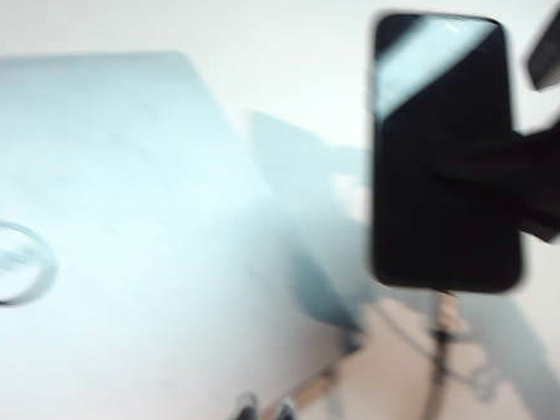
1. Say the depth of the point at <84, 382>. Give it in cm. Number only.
25.6
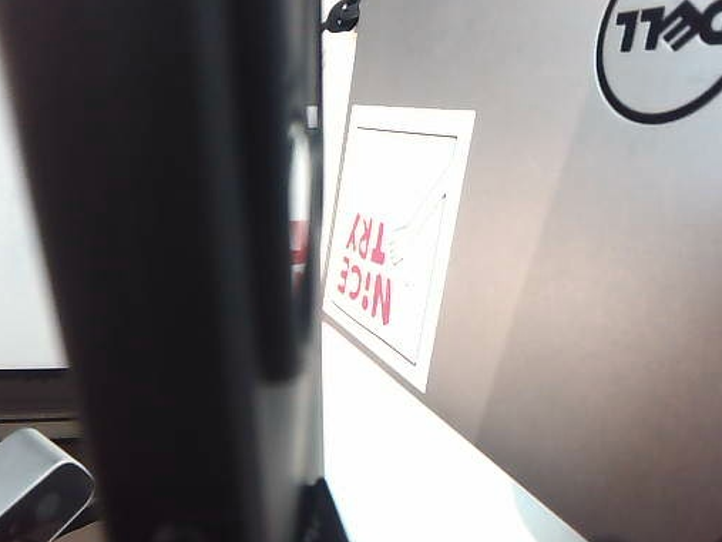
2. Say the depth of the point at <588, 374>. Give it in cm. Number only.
15.4
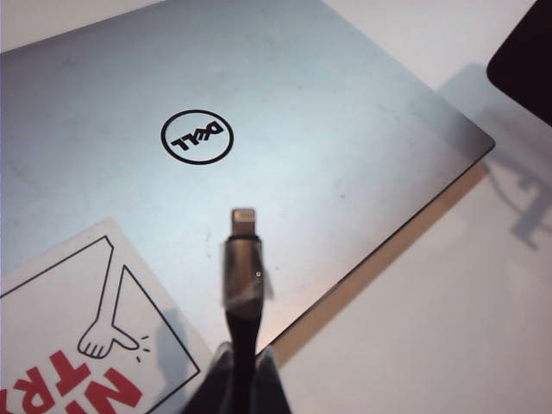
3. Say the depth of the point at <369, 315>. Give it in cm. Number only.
20.7
